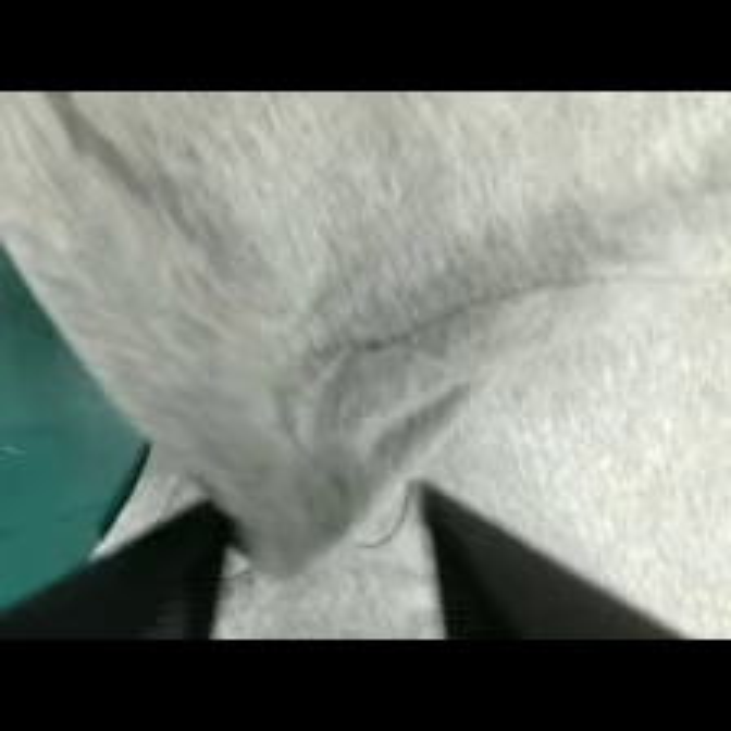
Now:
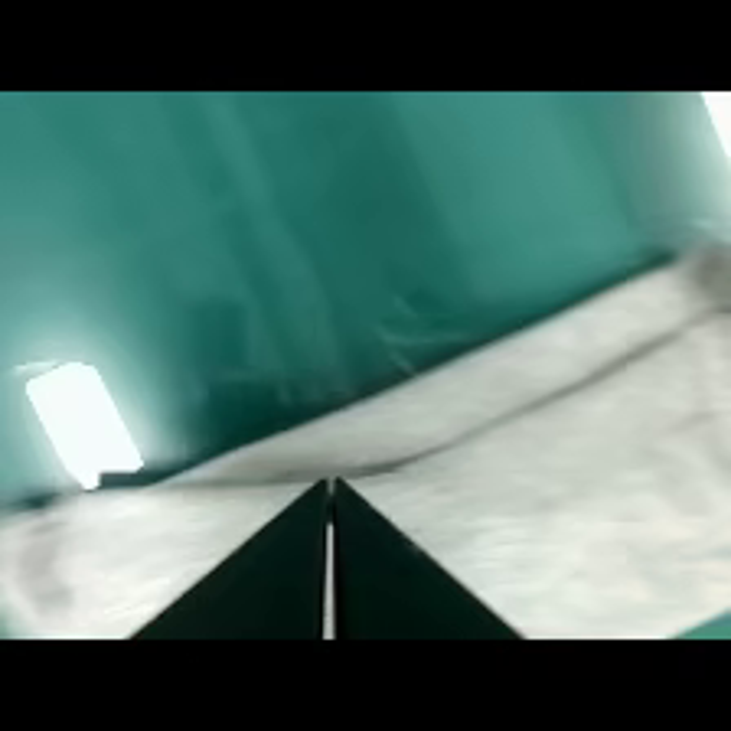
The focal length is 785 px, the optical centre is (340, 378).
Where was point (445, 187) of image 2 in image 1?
out of view
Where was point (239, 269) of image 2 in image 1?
out of view
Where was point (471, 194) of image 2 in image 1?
out of view
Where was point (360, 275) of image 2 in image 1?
out of view
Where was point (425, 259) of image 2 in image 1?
out of view
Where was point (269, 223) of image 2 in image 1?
out of view
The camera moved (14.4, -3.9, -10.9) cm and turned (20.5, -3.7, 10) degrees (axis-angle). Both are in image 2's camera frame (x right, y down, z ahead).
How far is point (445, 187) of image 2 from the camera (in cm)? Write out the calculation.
In image 1: out of view, so can't triangulate
Depth ≈ 27.3 cm
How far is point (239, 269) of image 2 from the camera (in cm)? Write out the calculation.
In image 1: out of view, so can't triangulate
Depth ≈ 26.8 cm
